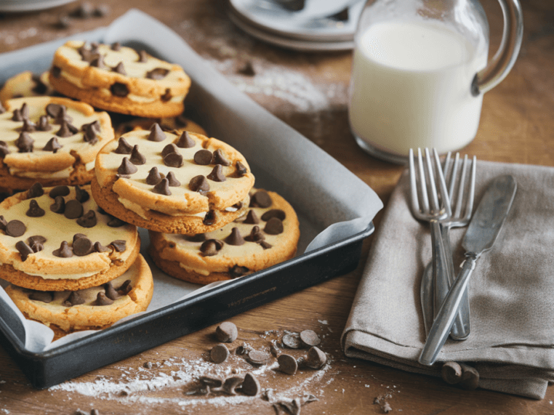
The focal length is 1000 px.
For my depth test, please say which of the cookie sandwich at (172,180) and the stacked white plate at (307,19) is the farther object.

The stacked white plate sits farther back.

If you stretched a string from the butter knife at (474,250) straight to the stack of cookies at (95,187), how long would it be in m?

Roughly 0.259 m.

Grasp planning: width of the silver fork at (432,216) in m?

I'd say 0.024 m.

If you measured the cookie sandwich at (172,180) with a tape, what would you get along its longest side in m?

Estimated 0.103 m.

